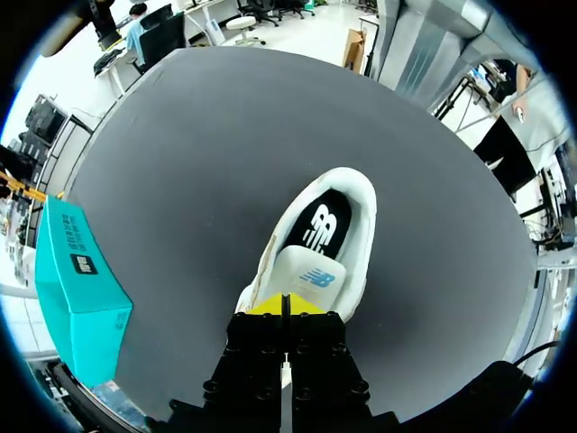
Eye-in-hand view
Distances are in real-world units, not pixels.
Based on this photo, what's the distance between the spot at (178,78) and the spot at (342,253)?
about 60.3 centimeters
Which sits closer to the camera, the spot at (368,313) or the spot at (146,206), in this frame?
the spot at (368,313)
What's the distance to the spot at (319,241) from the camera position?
about 20.3 centimeters
